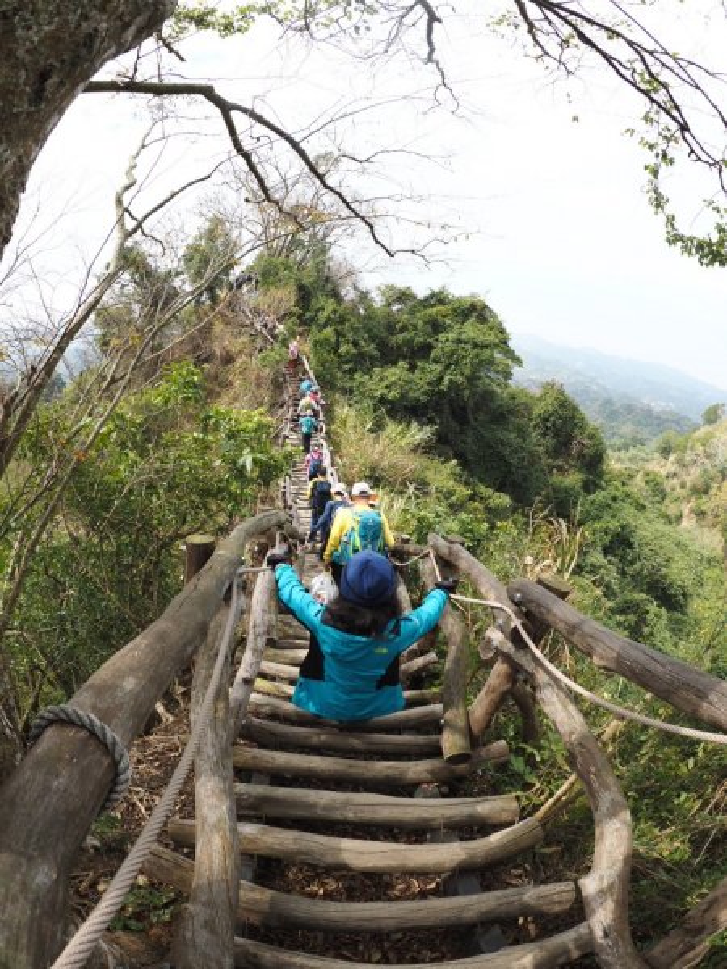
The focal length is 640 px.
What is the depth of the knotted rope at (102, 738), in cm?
142.7
